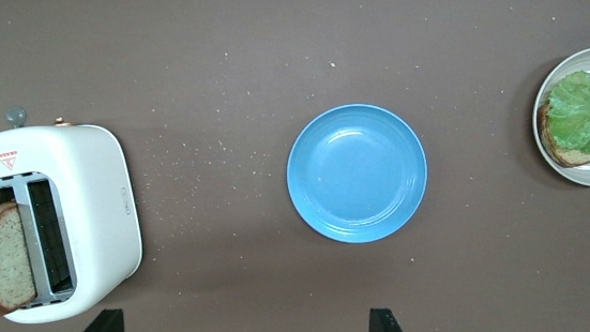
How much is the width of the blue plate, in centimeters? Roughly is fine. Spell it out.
Twenty centimetres.
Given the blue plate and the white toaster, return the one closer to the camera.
The white toaster.
